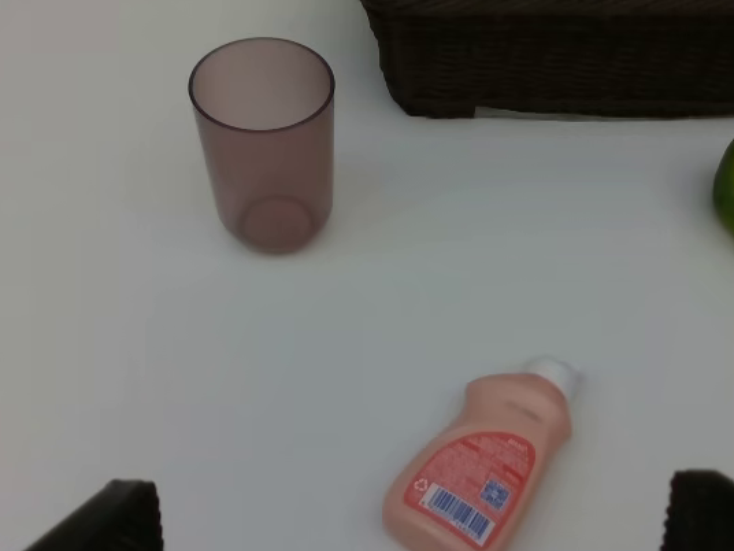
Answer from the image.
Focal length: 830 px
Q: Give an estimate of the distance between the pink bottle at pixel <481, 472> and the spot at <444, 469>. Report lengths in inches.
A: 0.6in.
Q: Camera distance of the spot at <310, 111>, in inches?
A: 17.3in.
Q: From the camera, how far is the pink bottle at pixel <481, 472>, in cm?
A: 35.8cm.
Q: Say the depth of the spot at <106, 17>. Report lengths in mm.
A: 580mm.
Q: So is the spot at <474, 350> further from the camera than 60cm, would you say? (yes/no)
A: No.
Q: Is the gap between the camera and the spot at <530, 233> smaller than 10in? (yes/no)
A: No.
